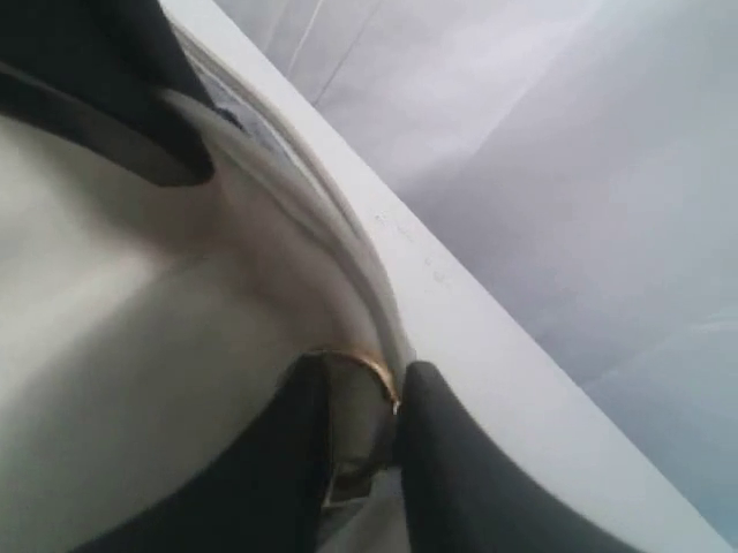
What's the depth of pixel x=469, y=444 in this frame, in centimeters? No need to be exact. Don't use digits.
nine centimetres
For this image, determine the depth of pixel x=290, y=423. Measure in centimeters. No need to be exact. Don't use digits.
nine centimetres
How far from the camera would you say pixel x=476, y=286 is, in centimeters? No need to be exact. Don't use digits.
forty-eight centimetres
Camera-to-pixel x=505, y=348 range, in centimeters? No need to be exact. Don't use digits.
forty-six centimetres
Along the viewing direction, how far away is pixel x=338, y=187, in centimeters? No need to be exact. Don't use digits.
forty-seven centimetres
